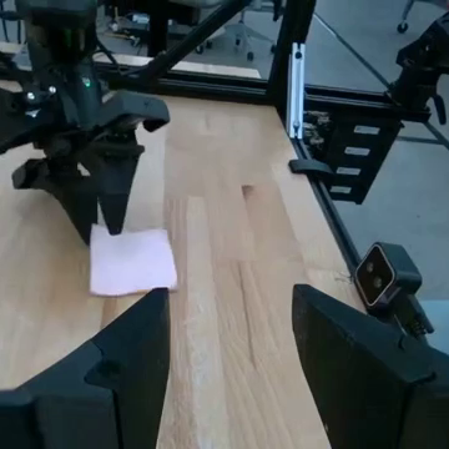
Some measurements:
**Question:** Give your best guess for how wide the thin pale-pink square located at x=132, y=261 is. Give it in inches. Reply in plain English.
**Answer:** roughly 3 inches

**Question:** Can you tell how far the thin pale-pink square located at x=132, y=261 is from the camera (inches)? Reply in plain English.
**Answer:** Looks like 15 inches.

